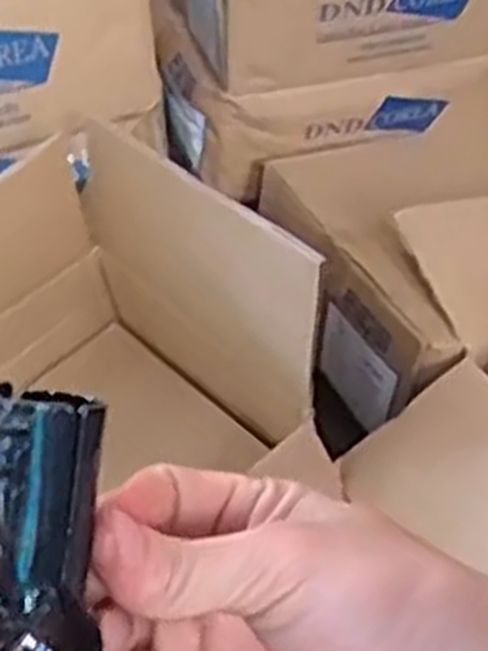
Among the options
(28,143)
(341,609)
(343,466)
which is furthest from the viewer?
(28,143)

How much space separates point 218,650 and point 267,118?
724 millimetres

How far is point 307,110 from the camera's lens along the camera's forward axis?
3.323ft

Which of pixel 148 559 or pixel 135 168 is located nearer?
pixel 148 559

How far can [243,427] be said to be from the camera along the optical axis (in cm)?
90.7

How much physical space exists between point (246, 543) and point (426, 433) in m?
0.50

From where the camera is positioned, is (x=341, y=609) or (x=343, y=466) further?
(x=343, y=466)

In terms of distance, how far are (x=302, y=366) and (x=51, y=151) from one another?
0.28 meters

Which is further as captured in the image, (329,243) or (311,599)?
(329,243)

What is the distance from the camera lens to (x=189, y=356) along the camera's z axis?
92.8cm

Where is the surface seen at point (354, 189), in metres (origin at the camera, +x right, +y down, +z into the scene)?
(0.104, -0.128, 1.017)

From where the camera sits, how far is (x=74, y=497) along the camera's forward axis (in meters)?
0.28

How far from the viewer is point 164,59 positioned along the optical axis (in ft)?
3.46

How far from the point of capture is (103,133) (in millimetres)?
851

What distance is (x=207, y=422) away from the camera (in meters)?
0.93

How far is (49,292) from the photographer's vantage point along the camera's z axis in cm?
96.2

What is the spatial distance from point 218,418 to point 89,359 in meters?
0.14

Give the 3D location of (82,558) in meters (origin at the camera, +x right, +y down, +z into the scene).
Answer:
(-0.042, 0.060, 0.285)

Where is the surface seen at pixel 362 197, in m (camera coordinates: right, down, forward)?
(0.112, -0.120, 1.017)

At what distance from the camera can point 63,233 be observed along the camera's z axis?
94.4 centimetres

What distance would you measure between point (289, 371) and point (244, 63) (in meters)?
0.30

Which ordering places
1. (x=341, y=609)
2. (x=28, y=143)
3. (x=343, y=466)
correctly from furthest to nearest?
(x=28, y=143) → (x=343, y=466) → (x=341, y=609)

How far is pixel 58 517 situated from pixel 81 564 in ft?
0.06
